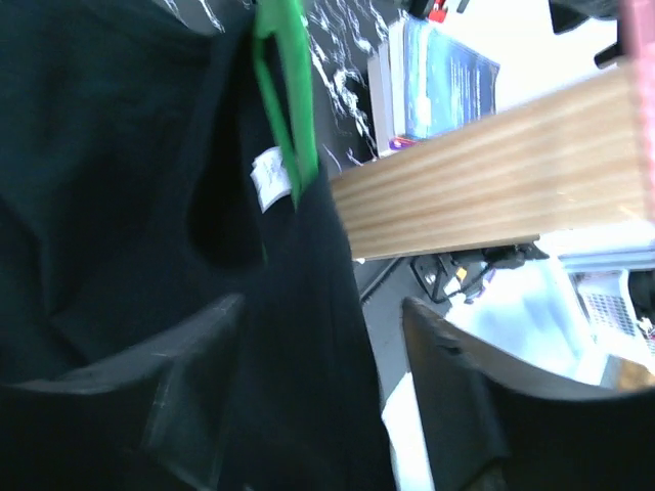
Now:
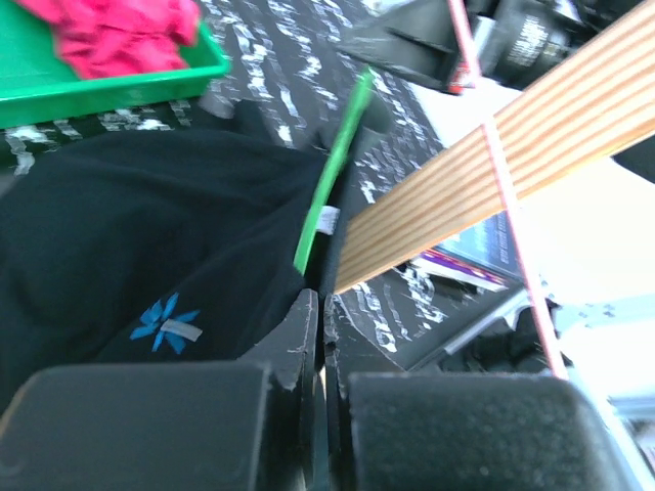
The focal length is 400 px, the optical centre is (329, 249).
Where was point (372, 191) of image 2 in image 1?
[324, 62]
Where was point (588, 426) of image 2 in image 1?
on the gripper
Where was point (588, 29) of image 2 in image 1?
out of view
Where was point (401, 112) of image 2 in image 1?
out of view
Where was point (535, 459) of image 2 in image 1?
on the gripper
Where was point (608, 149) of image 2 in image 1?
moved
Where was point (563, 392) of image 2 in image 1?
on the gripper
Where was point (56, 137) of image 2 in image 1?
out of view
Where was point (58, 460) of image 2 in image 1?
on the gripper
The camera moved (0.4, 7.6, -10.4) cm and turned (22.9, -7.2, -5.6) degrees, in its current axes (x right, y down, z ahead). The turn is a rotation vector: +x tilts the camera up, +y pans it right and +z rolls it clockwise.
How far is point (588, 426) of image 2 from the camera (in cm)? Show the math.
In image 1: it moves with the camera, so can't triangulate
Depth by eye: about 3.1 cm
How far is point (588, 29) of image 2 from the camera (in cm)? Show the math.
In image 1: out of view, so can't triangulate
Depth by eye: about 28.0 cm
